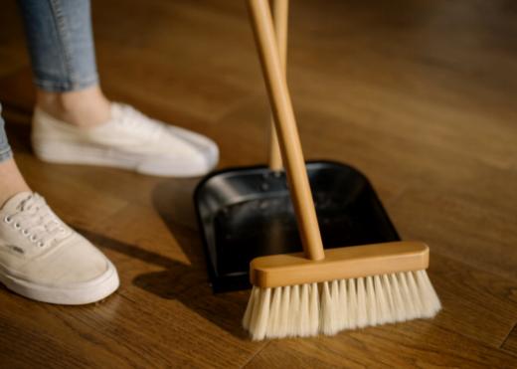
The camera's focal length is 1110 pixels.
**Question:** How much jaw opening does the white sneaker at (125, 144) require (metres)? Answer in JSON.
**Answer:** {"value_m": 0.09}

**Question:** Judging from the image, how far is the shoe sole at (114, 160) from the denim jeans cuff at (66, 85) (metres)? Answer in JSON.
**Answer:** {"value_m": 0.14}

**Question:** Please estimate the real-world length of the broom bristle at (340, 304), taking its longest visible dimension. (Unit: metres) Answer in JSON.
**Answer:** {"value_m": 0.23}

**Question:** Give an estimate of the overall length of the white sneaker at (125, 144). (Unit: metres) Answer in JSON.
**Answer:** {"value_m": 0.27}

